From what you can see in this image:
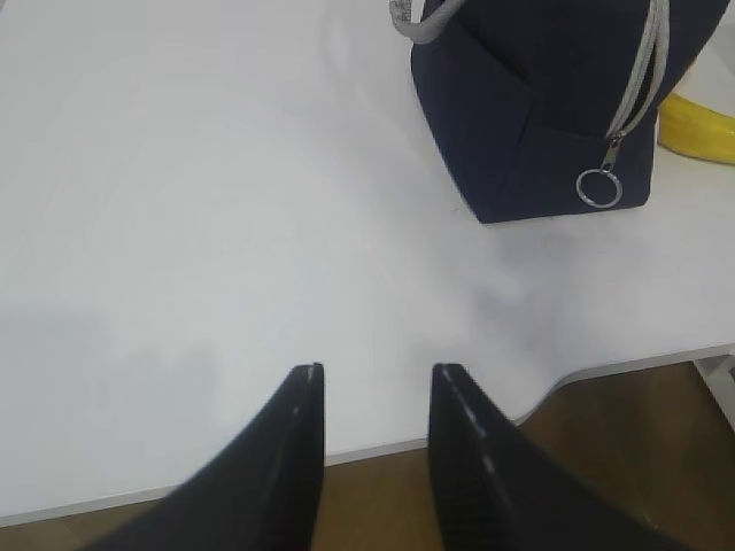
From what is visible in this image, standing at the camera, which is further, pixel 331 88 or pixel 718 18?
pixel 331 88

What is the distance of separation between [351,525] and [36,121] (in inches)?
27.98

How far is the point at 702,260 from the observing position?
42.8cm

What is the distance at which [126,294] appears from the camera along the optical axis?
0.399 meters

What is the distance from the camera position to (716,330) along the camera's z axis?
0.392m

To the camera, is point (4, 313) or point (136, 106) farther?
point (136, 106)

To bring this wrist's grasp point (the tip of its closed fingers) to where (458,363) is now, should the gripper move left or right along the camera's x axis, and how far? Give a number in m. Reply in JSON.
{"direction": "right", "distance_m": 0.058}

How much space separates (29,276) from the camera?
1.329ft

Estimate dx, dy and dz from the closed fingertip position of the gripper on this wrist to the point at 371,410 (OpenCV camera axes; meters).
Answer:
(0.000, 0.064, 0.233)

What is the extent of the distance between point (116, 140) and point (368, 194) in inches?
8.78

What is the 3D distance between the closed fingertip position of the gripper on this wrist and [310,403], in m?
0.026

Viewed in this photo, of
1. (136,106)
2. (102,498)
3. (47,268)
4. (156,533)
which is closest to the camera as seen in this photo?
(156,533)

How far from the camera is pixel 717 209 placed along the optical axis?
46.0cm

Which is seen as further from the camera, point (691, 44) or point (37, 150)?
point (37, 150)

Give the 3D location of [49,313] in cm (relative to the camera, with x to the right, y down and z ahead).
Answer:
(-21.6, 3.9, 38.8)

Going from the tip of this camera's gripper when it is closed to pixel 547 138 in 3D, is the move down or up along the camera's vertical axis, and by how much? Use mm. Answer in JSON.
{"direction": "up", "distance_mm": 109}

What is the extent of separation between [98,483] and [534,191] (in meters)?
0.336

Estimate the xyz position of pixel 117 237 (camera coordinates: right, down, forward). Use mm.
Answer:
(-188, -15, 428)

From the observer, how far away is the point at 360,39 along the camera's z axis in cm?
59.4

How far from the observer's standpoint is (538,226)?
447 mm

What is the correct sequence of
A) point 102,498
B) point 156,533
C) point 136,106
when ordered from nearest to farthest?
point 156,533 < point 102,498 < point 136,106

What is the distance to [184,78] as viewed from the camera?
544 mm

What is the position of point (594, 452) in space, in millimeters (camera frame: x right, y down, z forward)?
(438, 379, 1100)

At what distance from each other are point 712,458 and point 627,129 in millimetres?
1007

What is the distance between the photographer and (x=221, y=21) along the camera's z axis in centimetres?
60.9

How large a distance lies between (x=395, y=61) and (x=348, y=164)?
0.156m

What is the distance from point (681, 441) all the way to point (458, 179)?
0.961 m
